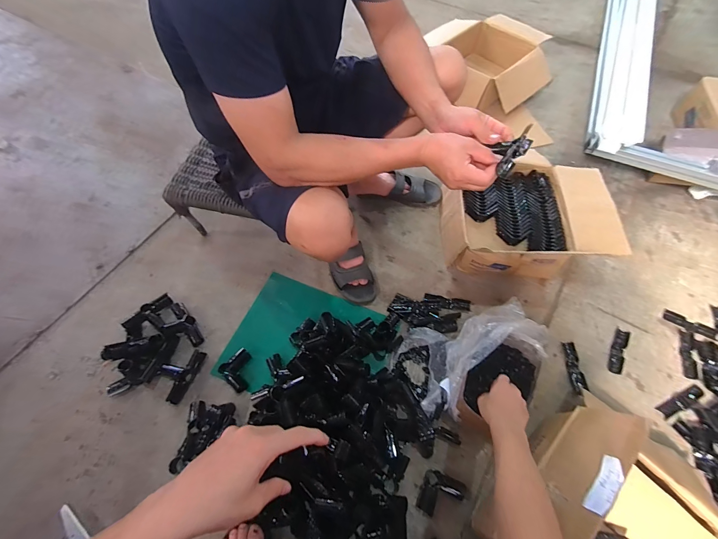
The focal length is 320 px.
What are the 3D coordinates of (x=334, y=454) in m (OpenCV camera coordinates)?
(-0.049, 0.374, 0.639)

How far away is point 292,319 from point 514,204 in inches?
28.20

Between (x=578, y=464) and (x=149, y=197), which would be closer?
(x=578, y=464)

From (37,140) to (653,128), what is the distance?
232.1 centimetres

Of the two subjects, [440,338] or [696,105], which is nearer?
[440,338]

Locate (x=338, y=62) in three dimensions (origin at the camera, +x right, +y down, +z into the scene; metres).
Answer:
(-0.049, -0.510, 0.780)

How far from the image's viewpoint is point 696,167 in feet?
3.03

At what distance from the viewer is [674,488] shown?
22.98 inches

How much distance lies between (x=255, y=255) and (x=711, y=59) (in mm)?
2082

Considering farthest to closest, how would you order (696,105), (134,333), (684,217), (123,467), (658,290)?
(696,105)
(684,217)
(658,290)
(134,333)
(123,467)

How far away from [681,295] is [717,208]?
397 millimetres

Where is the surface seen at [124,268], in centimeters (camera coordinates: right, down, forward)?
(-70.2, -0.4, 94.7)

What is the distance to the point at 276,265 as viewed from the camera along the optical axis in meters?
0.96

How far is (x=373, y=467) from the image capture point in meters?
0.66

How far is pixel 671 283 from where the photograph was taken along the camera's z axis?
2.999ft

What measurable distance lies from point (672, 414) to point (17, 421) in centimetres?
153.5

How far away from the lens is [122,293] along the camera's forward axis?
0.91 m

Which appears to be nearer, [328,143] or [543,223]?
[328,143]

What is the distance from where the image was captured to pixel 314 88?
0.61m

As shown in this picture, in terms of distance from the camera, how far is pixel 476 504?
668 mm

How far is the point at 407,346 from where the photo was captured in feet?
2.67

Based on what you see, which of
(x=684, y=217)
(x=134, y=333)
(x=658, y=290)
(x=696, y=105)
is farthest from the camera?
(x=696, y=105)

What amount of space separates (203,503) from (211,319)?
0.63 meters
